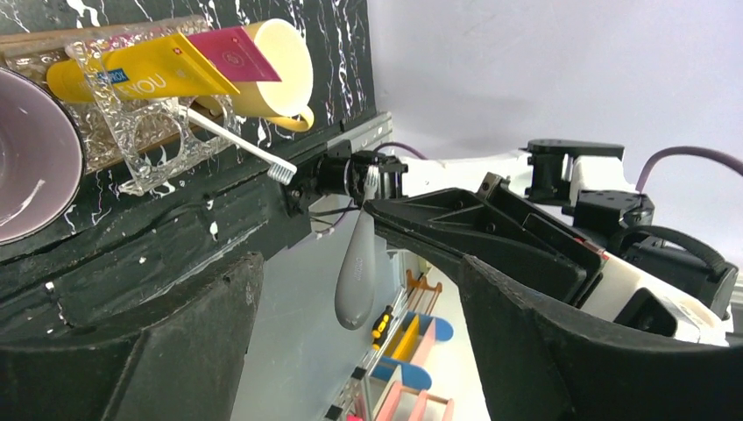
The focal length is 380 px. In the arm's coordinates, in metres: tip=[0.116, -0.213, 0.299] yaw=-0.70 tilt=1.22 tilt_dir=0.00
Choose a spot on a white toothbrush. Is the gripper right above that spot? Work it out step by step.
White toothbrush: at (232, 139)
Where the gripper would land: (1, 197)
Error right in the image ≈ 0.107 m
Error up in the image ≈ 0.041 m
Image right, in the arm's axes = (cos(yaw), sin(yaw)) = (cos(-0.70), sin(-0.70)) = (0.765, -0.644)
Image up, in the arm's axes = (-sin(yaw), cos(yaw)) = (0.644, 0.765)
Move = error right × image right + error up × image up = 0.107 × (0.765, -0.644) + 0.041 × (0.644, 0.765) = (0.108, -0.038) m
Goal = tip + move = (0.116, -0.213) + (0.108, -0.038) = (0.224, -0.251) m
Distance to move = √(0.108² + (-0.038)²) = 0.114 m
Lined up (within 0.02 m)? 0.114 ≥ 0.02, so no
